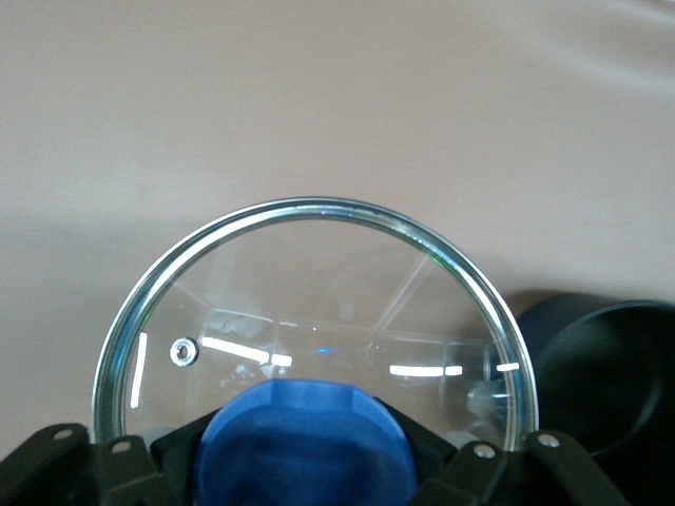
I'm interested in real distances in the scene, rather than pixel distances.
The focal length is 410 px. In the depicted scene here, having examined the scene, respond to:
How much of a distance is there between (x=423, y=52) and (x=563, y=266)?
22.6 cm

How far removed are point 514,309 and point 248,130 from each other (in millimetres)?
283

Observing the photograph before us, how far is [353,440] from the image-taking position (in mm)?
114

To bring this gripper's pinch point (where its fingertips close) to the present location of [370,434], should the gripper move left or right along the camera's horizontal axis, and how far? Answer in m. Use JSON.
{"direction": "right", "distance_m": 0.019}

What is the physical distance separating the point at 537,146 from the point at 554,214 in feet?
0.205

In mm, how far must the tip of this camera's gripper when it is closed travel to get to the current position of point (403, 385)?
186

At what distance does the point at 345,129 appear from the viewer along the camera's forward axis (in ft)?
1.174

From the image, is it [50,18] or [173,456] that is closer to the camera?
[173,456]

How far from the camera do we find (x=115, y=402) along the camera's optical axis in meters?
0.166

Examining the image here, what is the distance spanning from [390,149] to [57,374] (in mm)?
358

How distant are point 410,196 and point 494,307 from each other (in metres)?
0.204

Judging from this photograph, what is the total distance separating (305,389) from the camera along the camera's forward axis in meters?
0.117

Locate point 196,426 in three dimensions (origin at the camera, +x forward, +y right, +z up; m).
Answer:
(0.118, -0.042, -0.049)

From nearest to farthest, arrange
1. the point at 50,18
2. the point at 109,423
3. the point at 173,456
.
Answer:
the point at 173,456, the point at 109,423, the point at 50,18

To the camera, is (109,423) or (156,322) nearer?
(109,423)

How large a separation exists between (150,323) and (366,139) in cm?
22.7

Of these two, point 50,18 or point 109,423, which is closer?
point 109,423

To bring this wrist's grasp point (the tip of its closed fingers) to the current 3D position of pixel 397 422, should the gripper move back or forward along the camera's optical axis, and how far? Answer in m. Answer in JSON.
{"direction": "back", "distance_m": 0.042}

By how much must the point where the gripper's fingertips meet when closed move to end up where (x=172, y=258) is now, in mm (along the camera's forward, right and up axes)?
(4, -59, 62)

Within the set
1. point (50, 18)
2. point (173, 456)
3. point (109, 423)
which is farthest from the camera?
point (50, 18)

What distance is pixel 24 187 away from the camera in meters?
0.357

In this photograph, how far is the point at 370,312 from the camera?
35.5cm

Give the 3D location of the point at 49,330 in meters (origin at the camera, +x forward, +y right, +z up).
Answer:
(0.361, -0.260, -0.065)

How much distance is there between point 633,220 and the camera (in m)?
0.361

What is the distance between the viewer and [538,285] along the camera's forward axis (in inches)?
14.25

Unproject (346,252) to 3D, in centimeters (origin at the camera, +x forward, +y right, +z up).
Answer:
(34.9, 0.5, 0.4)

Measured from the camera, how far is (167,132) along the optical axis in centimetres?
35.7
